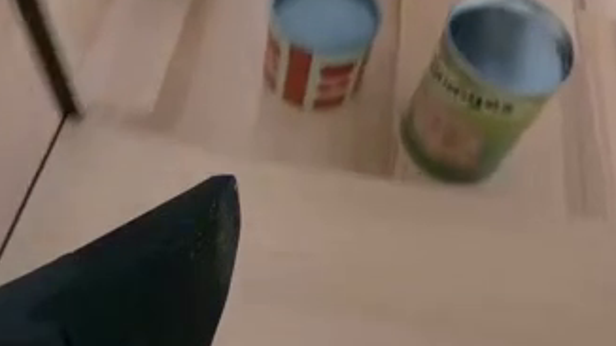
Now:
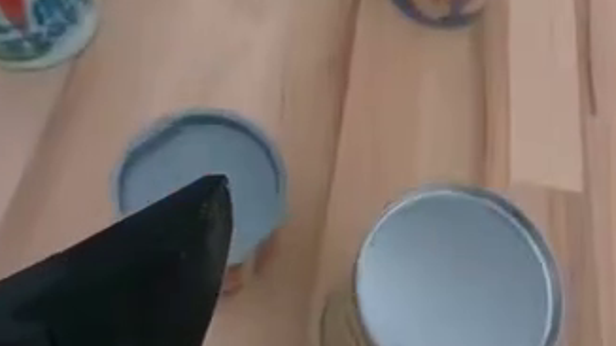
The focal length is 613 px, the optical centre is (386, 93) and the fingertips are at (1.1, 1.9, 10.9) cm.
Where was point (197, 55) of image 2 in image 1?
out of view
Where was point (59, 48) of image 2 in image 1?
out of view
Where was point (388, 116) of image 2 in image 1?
[434, 5]
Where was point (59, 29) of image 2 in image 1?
out of view
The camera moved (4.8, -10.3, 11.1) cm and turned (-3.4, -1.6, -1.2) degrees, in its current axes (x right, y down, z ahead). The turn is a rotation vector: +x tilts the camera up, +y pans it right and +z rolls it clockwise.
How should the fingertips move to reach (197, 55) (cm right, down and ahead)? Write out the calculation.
In image 1: out of view, so can't triangulate
Depth by eye ≈ 32.6 cm
Right of the camera = (x - centre x) · depth / focal length = (197 - 386) · 32.6 / 613 = -10.1 cm
Down from the camera = (y - centre y) · depth / focal length = (55 - 93) · 32.6 / 613 = -2.0 cm
Offset = (right, down, depth) - fingertips = (-10.1, -2.0, 32.6) - (1.1, 1.9, 10.9) = (-11.2, -3.9, 21.7) cm
Between the fingers? no
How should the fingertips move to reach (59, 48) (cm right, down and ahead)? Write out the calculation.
In image 1: out of view, so can't triangulate
Depth by eye ≈ 29.8 cm
Right of the camera = (x - centre x) · depth / focal length = (59 - 386) · 29.8 / 613 = -15.9 cm
Down from the camera = (y - centre y) · depth / focal length = (48 - 93) · 29.8 / 613 = -2.2 cm
Offset = (right, down, depth) - fingertips = (-15.9, -2.2, 29.8) - (1.1, 1.9, 10.9) = (-17.0, -4.1, 18.9) cm
Between the fingers? no
